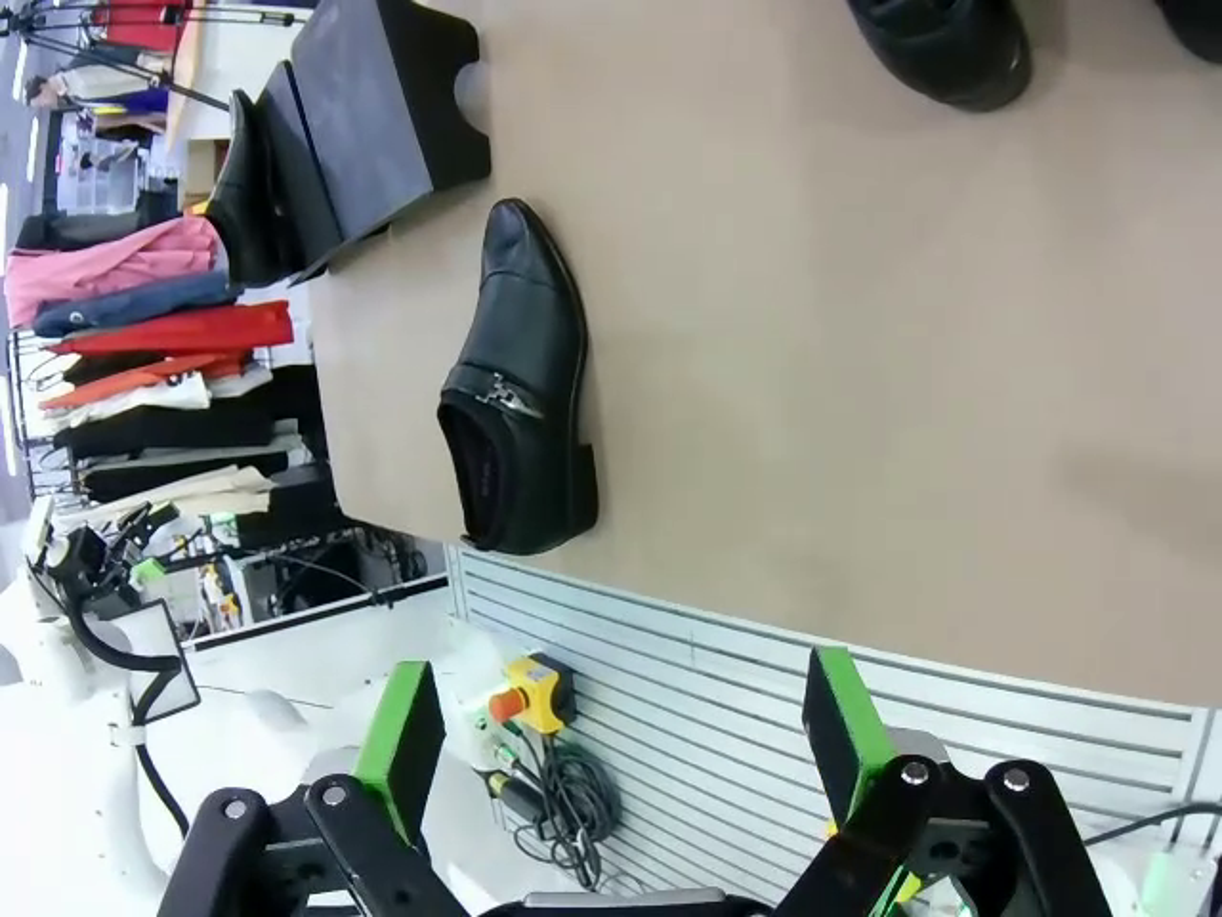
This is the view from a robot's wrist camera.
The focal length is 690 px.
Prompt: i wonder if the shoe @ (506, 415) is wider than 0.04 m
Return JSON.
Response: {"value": true}

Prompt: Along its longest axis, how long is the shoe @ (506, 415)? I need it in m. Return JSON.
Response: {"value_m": 0.274}

